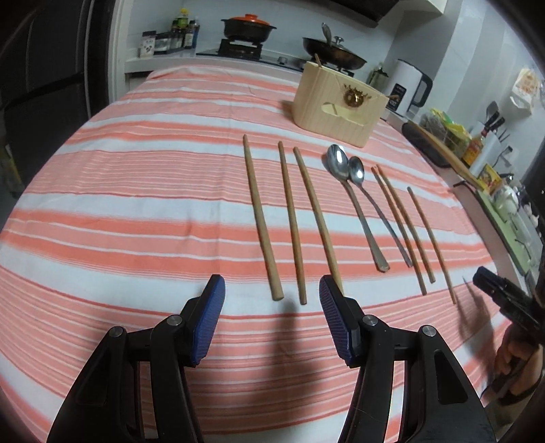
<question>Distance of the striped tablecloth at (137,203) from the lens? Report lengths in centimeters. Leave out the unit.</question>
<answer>17</answer>
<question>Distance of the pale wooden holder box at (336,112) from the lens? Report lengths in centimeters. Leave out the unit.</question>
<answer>33</answer>
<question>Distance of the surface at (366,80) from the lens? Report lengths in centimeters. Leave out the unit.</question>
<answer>103</answer>
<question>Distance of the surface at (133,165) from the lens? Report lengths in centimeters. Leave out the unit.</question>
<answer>20</answer>
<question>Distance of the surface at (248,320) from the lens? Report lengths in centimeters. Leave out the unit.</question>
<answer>13</answer>
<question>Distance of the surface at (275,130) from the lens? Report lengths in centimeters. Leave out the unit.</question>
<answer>33</answer>
